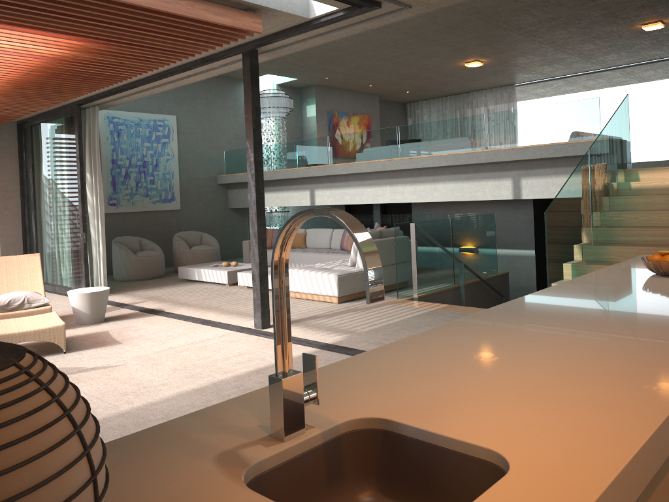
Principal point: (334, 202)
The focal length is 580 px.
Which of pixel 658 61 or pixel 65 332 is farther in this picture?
pixel 658 61

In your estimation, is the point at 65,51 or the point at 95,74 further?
the point at 95,74

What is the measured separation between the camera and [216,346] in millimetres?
5533

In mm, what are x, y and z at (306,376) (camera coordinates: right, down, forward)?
(-58, 356, 1180)

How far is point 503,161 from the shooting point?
851 cm

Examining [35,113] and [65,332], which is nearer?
[65,332]

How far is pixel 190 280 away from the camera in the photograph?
1012 centimetres

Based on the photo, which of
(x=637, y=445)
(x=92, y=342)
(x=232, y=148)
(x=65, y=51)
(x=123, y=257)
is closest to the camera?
(x=637, y=445)

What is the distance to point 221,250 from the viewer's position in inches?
529

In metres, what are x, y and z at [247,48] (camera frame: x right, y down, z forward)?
(-0.88, -1.57, 5.86)

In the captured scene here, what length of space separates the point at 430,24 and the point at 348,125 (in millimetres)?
6080

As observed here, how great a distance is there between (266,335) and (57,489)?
211 inches

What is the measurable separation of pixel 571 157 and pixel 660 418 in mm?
7566

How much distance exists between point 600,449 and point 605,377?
1.37ft

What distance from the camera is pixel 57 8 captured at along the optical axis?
406cm

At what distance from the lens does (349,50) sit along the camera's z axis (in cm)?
1164

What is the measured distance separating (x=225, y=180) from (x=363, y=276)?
21.2 feet

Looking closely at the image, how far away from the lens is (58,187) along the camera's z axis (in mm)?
9203

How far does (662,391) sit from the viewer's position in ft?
4.18

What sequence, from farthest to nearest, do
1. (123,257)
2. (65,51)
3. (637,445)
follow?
(123,257), (65,51), (637,445)

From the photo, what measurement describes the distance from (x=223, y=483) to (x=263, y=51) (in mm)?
5689

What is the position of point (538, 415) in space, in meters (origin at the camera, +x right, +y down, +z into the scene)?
(0.41, 0.43, 1.17)

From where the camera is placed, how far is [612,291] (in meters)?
2.49
